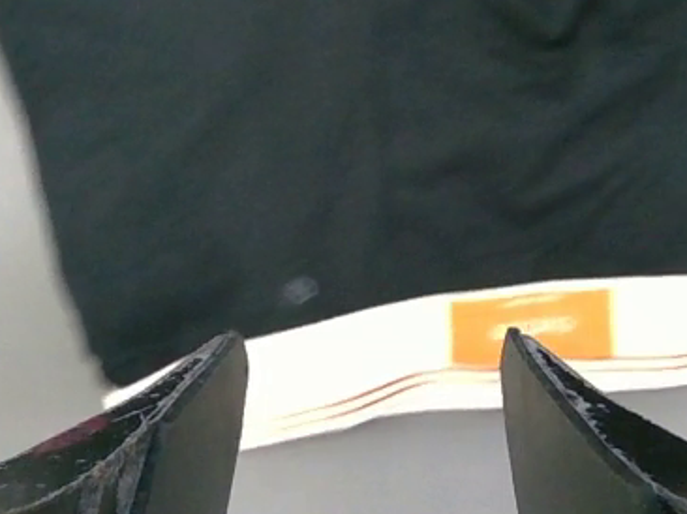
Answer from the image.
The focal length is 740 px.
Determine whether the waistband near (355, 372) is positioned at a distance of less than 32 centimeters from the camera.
yes
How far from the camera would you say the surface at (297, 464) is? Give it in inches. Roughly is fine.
roughly 10 inches
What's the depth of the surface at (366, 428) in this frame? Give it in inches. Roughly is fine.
roughly 10 inches
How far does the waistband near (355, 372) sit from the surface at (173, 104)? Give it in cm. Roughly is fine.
roughly 10 centimeters
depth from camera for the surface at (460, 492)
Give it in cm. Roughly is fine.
roughly 25 centimeters
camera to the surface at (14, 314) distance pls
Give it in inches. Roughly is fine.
roughly 10 inches
